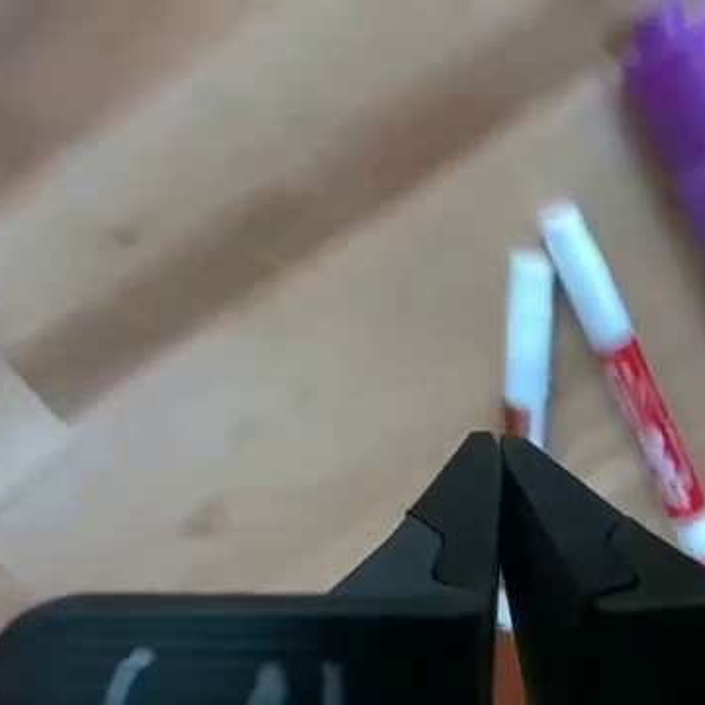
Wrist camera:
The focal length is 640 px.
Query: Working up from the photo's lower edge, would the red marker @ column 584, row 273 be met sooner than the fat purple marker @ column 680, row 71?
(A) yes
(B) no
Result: (A) yes
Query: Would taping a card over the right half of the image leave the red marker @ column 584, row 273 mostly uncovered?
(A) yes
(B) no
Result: (B) no
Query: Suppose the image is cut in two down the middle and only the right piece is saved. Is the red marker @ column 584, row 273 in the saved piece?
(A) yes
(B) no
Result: (A) yes
